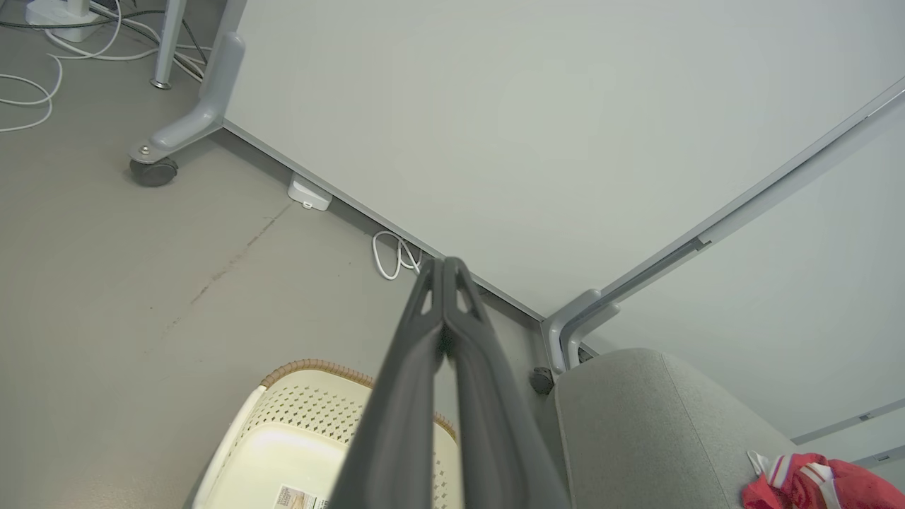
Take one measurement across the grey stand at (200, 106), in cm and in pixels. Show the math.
Actual size ≈ 29.1 cm
Endpoints: (139, 182), (243, 54)
Apparent size = √((243 − 139)² + (182 − 54)²) = 165 px
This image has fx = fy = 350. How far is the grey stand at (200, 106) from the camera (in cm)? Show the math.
Distance from the camera = focal length × actual size / apparent size = 350 × 29.1 / 165 = 61.7 cm
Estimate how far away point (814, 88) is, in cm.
57.3
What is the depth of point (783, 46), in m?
0.542
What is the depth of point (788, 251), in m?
0.765
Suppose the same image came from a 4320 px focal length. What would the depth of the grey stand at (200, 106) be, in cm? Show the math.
Distance from the camera = focal length × actual size / apparent size = 4320 × 29.1 / 165 = 761.9 cm
